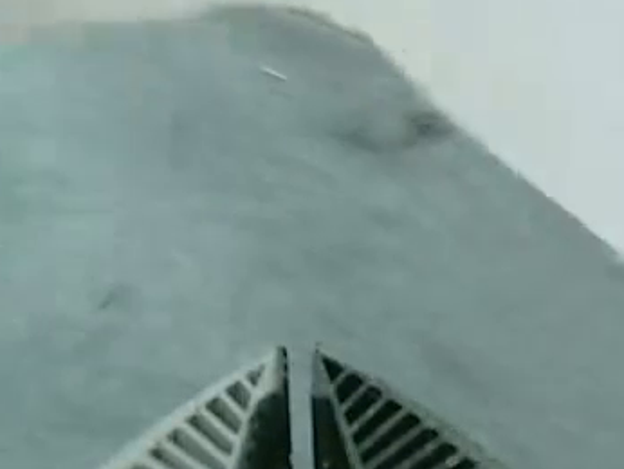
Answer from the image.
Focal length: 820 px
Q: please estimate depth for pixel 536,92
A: 560mm or so.
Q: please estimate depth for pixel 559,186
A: 574mm or so.
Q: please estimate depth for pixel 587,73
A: 535mm or so.
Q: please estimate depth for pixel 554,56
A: 544mm or so.
